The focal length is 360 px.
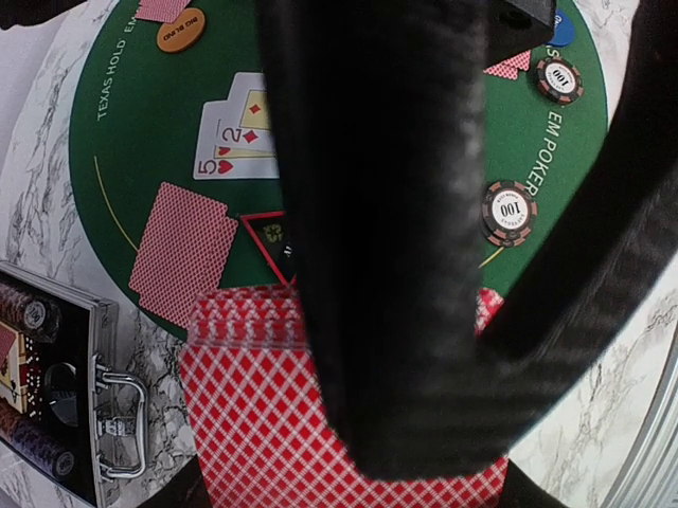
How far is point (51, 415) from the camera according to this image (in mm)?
243

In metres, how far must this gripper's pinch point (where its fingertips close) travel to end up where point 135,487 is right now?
0.302

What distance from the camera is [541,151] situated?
8.70 inches

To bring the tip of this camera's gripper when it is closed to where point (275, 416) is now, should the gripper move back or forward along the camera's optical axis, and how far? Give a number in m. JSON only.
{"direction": "back", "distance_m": 0.034}

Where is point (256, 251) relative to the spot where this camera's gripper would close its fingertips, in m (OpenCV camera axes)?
(-0.061, -0.060, 0.146)

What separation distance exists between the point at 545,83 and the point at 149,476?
460mm

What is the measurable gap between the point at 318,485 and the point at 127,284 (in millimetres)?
255

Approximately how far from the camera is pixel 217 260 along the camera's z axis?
24.1 centimetres

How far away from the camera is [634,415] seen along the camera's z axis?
212mm

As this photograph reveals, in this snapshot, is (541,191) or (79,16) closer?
(541,191)

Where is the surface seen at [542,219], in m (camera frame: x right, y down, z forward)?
(0.136, -0.029, 0.221)

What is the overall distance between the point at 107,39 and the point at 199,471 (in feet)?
1.291

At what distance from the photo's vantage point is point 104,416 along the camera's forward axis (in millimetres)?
229

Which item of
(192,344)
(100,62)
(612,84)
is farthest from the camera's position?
(100,62)

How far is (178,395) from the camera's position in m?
0.246

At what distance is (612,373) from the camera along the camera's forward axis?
215mm

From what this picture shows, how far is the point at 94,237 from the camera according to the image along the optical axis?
0.253 metres

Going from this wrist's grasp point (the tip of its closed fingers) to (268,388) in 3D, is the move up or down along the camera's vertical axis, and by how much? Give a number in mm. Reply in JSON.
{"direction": "up", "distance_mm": 31}

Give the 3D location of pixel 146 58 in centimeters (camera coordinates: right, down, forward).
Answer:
(-17.9, -18.3, 25.2)

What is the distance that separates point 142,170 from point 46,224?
0.444ft

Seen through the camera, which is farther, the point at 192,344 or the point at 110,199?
the point at 110,199

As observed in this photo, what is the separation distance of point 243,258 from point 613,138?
0.763 feet

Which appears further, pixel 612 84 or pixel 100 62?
pixel 100 62

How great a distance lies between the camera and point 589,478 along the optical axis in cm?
21.5

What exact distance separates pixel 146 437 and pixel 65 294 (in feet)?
0.444

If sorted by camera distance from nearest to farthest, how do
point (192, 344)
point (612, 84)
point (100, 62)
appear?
point (192, 344) < point (612, 84) < point (100, 62)

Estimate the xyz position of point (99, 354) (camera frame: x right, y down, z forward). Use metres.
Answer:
(-0.191, 0.072, 0.226)
